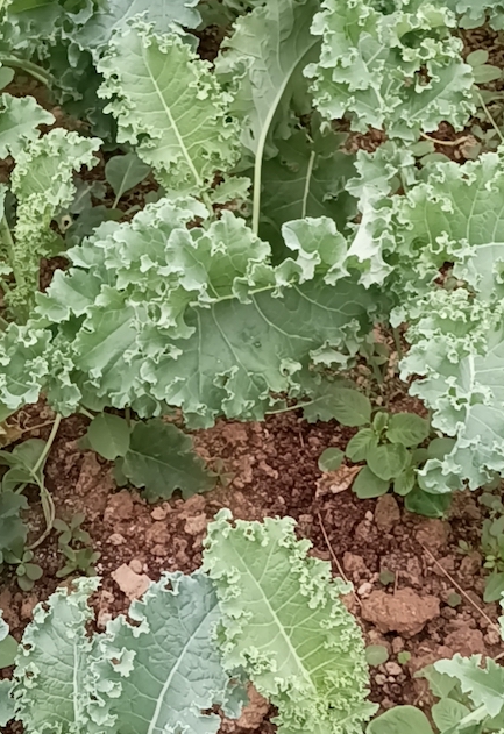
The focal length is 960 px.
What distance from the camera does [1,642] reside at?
7.02 ft

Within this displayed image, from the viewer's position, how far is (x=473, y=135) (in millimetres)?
2777

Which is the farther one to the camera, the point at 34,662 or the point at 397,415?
the point at 397,415

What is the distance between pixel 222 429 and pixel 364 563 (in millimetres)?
483

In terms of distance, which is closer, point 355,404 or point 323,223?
point 323,223

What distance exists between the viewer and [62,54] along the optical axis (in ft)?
7.41

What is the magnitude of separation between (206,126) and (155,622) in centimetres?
98

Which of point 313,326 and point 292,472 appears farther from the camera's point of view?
point 292,472

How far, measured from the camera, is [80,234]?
7.59 feet

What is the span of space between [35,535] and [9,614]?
196 millimetres

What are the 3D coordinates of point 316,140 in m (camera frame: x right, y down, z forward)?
(0.15, -0.51, 2.18)

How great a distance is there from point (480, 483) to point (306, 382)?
2.26 feet

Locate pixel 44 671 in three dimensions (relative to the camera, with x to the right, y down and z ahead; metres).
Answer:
(-0.36, 0.52, 1.65)

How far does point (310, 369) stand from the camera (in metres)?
2.29

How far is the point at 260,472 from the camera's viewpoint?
234cm

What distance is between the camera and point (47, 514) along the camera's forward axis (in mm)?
2305

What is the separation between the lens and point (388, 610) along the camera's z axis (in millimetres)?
2138

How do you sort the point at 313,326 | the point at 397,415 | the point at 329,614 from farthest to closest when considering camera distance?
the point at 397,415 > the point at 313,326 > the point at 329,614

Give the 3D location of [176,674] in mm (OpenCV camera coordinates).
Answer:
(-125, 509, 1578)

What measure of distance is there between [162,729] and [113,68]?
48.7 inches

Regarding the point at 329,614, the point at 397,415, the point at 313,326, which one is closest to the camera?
the point at 329,614

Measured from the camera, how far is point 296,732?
1.53 m

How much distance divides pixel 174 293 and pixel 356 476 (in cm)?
80
